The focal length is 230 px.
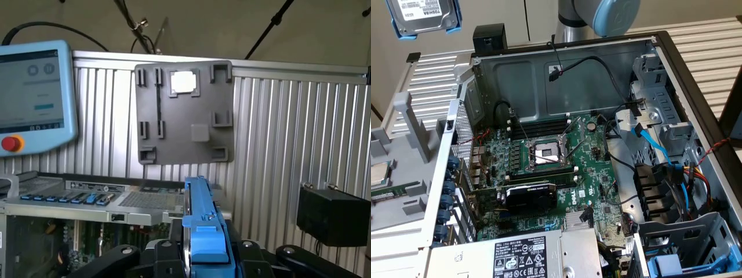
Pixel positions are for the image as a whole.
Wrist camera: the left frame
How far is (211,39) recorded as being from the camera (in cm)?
129.3

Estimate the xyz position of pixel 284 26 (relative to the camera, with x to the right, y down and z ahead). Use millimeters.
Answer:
(568, -657, 1284)

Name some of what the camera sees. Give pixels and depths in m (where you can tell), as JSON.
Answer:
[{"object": "grey fixture plate", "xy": [185, 110], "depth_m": 0.487}, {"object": "teach pendant", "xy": [35, 93], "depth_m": 0.468}, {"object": "disk", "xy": [203, 220]}, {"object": "silver chip", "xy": [183, 81], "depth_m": 0.472}]

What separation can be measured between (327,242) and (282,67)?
350 mm

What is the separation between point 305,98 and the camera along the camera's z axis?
1.596 ft

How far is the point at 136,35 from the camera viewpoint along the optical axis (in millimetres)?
693

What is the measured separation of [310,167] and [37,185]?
560mm

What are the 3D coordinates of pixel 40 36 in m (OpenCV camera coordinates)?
(-0.851, -0.618, 1.326)

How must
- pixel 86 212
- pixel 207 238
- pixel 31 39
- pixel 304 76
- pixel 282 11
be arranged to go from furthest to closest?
pixel 31 39 → pixel 282 11 → pixel 304 76 → pixel 86 212 → pixel 207 238

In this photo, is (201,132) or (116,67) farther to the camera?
(116,67)

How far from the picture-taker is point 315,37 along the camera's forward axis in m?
1.283

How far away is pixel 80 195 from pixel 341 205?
0.481 meters

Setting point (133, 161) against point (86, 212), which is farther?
point (133, 161)

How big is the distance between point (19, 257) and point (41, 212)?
11.4 centimetres

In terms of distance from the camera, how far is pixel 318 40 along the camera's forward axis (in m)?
1.283

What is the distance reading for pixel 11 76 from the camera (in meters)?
0.472

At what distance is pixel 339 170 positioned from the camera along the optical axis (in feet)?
1.602

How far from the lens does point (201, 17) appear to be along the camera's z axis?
1.290 meters
